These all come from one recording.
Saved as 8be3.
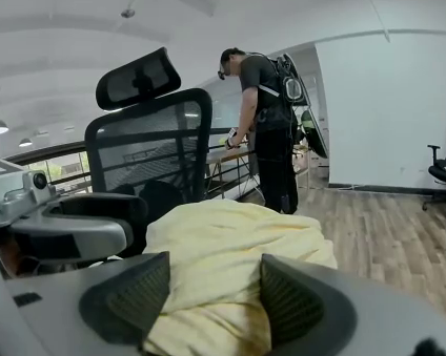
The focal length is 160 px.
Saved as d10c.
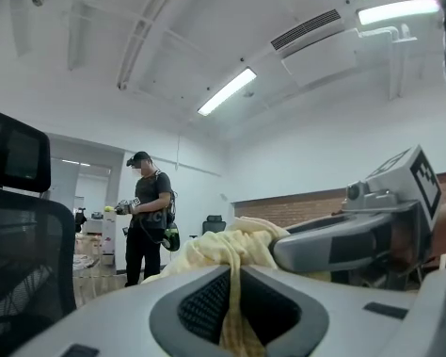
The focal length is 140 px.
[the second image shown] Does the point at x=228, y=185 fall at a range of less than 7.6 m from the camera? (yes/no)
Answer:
yes
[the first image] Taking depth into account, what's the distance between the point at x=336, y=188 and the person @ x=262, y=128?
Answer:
1.91 m
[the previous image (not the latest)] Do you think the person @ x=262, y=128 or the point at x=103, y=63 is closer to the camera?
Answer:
the person @ x=262, y=128
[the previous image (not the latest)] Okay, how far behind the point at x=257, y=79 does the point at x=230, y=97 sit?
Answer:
3.75 m
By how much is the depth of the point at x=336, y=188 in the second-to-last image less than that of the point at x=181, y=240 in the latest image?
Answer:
0.54 m
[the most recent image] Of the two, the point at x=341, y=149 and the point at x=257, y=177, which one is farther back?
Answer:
the point at x=257, y=177
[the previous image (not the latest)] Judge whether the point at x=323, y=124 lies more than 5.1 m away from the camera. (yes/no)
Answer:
no
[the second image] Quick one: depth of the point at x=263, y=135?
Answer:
3.30 m
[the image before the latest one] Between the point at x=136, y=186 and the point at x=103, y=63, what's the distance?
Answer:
5.06 m
